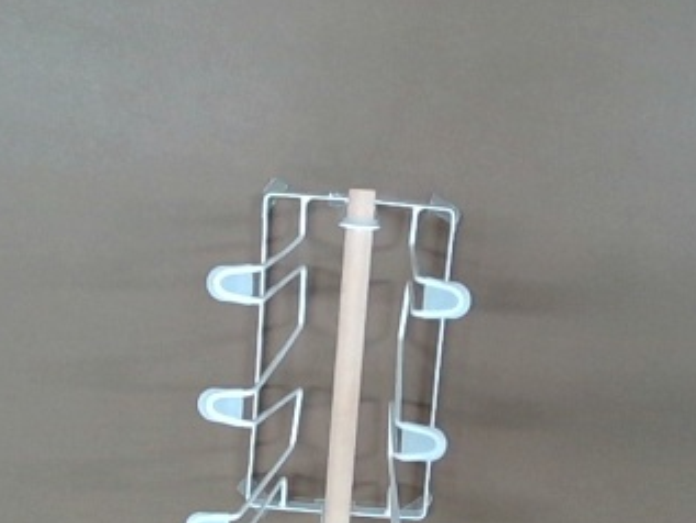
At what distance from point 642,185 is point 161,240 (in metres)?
0.339

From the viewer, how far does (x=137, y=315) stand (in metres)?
0.611

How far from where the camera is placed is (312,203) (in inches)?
23.48

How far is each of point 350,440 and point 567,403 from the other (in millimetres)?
238

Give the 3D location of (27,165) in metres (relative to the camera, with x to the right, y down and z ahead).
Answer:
(-0.222, -0.066, 0.600)

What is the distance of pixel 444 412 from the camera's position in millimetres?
614

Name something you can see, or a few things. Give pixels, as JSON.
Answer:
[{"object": "cup holder", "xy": [332, 405]}]

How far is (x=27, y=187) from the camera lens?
60.2 cm

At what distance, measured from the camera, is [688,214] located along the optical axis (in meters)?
0.595

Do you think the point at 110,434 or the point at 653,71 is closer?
the point at 653,71

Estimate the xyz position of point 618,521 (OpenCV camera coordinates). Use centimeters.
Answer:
(20.3, 19.5, 62.1)

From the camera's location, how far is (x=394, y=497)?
59.3cm

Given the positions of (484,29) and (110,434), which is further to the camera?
(110,434)

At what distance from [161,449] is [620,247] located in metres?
0.362

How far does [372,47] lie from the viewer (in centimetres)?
58.6

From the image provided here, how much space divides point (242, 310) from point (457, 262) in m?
0.157

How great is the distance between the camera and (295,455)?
619mm
